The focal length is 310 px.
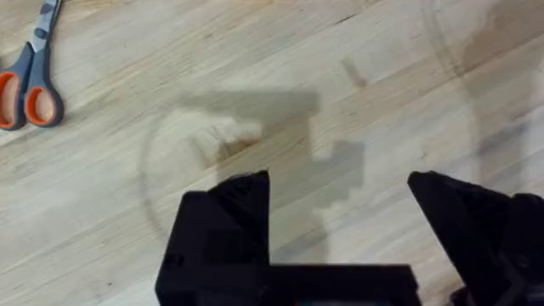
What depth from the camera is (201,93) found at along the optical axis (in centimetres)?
39.1

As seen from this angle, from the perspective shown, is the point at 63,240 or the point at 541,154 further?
the point at 541,154

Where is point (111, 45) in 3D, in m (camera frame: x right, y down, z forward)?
(-0.193, -0.135, 0.378)

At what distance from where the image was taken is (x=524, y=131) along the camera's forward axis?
432 millimetres

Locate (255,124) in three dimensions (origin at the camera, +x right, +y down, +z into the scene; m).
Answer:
(-0.018, -0.041, 0.399)

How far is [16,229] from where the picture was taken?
38.3 cm

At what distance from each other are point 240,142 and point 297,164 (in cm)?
8.0

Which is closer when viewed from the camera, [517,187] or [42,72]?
[42,72]

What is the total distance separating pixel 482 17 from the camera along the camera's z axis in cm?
41.5

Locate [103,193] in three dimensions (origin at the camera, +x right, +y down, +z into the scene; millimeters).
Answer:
(-209, 47, 389)

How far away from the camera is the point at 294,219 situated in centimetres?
41.2

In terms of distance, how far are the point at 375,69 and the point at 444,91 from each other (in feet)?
0.330

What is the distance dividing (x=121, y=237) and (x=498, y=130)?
1.723 feet

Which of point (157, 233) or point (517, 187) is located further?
point (517, 187)

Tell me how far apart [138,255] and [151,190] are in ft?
0.281

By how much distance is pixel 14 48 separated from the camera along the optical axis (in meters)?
0.369

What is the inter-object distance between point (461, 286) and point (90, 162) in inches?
20.92

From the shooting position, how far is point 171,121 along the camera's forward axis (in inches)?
15.36

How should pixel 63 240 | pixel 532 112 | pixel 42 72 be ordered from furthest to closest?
pixel 532 112
pixel 63 240
pixel 42 72

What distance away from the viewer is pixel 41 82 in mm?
364

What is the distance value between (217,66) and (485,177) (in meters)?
0.396

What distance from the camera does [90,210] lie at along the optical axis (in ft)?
1.277

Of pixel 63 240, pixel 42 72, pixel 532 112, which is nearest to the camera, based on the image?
pixel 42 72
